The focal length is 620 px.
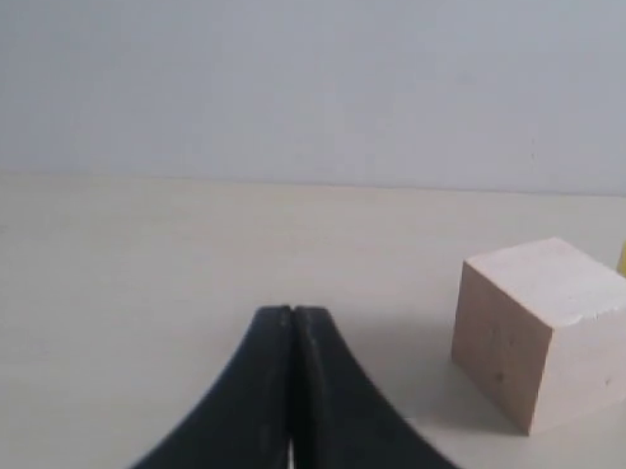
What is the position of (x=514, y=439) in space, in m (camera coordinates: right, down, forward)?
(0.121, 0.122, 0.395)

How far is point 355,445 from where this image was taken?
0.07 meters

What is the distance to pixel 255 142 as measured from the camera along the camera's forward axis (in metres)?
0.68

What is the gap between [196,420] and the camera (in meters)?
0.08

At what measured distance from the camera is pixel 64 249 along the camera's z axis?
0.56 m

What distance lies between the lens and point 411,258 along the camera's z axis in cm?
57.2

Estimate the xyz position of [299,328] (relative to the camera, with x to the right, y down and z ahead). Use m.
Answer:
(-0.002, 0.016, 0.106)

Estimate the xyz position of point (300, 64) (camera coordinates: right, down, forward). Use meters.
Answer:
(-0.012, -0.178, 0.642)

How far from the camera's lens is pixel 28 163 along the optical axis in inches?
27.58

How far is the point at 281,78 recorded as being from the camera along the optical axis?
0.65 metres

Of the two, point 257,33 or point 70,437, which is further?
point 257,33

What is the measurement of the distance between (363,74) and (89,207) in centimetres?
31.5

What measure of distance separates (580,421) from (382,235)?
0.810ft

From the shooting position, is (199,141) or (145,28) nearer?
(145,28)

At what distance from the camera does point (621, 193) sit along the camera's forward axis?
706mm

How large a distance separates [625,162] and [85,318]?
1.866 feet

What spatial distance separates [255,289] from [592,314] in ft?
0.83

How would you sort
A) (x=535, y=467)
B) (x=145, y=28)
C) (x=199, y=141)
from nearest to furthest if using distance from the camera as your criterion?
(x=535, y=467)
(x=145, y=28)
(x=199, y=141)

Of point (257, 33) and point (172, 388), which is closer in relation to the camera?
point (172, 388)

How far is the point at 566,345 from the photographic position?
1.218 ft

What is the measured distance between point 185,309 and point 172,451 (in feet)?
1.41

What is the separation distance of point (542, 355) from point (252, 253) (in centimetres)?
27.5

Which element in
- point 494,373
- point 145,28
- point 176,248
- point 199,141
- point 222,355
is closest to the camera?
point 494,373
